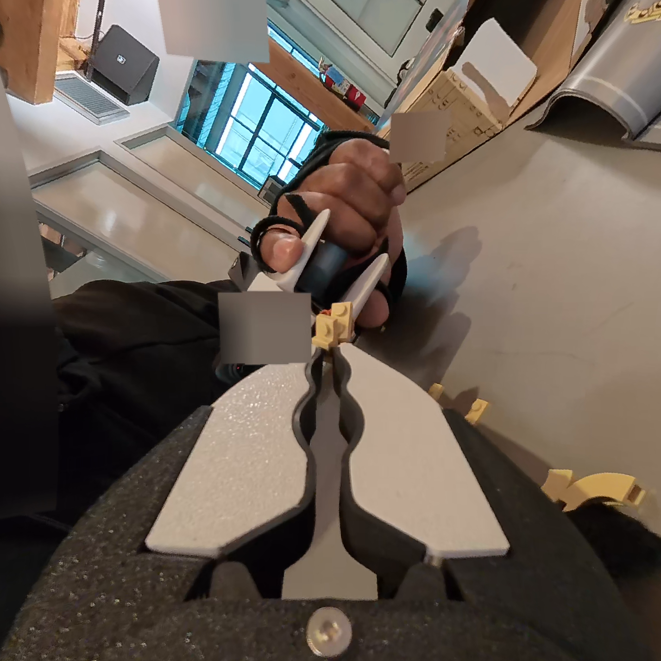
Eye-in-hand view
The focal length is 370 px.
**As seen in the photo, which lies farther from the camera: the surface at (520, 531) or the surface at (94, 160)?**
surface at (94, 160)

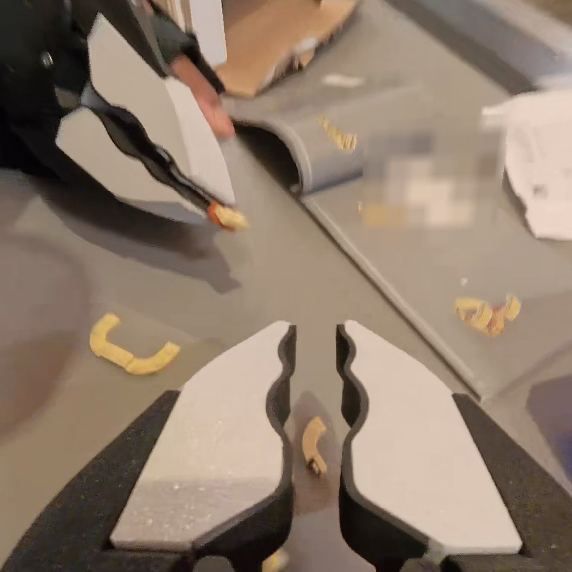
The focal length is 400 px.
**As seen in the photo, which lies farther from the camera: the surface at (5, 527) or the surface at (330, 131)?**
surface at (330, 131)

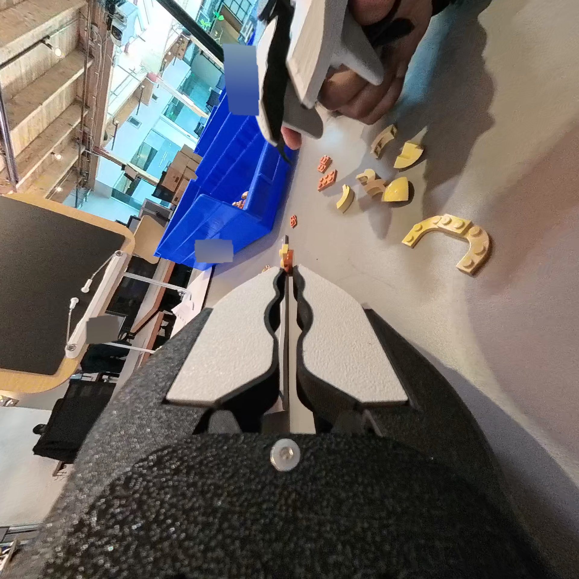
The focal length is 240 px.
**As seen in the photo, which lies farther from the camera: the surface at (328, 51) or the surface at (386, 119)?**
surface at (386, 119)

